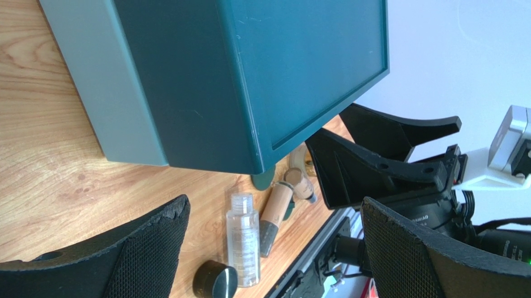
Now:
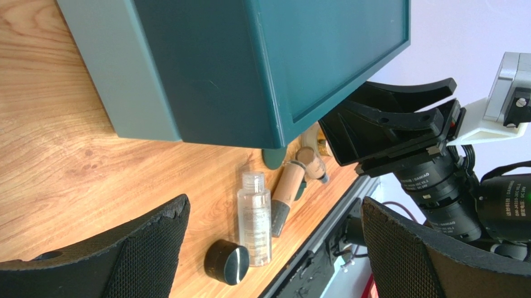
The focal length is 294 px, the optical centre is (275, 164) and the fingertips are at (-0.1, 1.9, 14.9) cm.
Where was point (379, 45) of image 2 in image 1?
[358, 75]
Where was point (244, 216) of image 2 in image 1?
[233, 236]
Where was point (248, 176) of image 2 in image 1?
[237, 197]
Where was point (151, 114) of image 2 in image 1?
[143, 141]
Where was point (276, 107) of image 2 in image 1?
[256, 136]
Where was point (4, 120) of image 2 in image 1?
[1, 147]
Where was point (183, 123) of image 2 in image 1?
[170, 149]
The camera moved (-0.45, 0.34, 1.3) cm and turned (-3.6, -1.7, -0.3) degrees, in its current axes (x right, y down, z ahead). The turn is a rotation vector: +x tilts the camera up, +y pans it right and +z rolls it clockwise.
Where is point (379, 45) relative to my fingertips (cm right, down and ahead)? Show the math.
Same point in image 1: (358, 75)
Lens distortion: small
Without the rotation = (358, 75) rotated by (3.6, 1.7, 0.3) degrees = (370, 54)
Disparity in x = 370 - 379 = -9 px, too small to triangulate
Depth by eye: about 27.4 cm
Right of the camera = (x - centre x) * depth / focal length = (379 - 275) * 27.4 / 294 = 9.7 cm
Down from the camera = (y - centre y) * depth / focal length = (45 - 164) * 27.4 / 294 = -11.1 cm
From the fingertips = (right, down, depth) - fingertips = (9.7, -11.1, 27.4) - (-0.1, 1.9, 14.9) = (9.8, -13.0, 12.5) cm
If I closed now, would that point be between the fingertips? no
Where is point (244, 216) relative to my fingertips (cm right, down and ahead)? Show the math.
Same point in image 1: (233, 236)
Lens distortion: small
Without the rotation = (233, 236) rotated by (3.6, 1.7, 0.3) degrees = (242, 216)
Disparity in x = 242 - 244 = -2 px, too small to triangulate
Depth by eye: about 35.5 cm
Right of the camera = (x - centre x) * depth / focal length = (244 - 275) * 35.5 / 294 = -3.7 cm
Down from the camera = (y - centre y) * depth / focal length = (216 - 164) * 35.5 / 294 = 6.3 cm
From the fingertips = (right, down, depth) - fingertips = (-3.7, 6.3, 35.5) - (-0.1, 1.9, 14.9) = (-3.6, 4.4, 20.6) cm
If I closed now, would that point be between the fingertips? no
